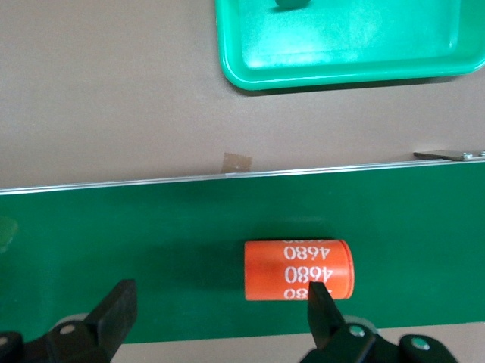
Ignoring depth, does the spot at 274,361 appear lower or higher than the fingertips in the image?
lower
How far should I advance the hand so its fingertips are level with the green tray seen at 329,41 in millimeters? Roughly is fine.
approximately 143 millimetres
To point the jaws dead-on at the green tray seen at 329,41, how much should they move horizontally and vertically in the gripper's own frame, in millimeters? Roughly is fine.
95 millimetres to the right / 183 millimetres up
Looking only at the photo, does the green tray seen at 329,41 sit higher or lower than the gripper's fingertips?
higher
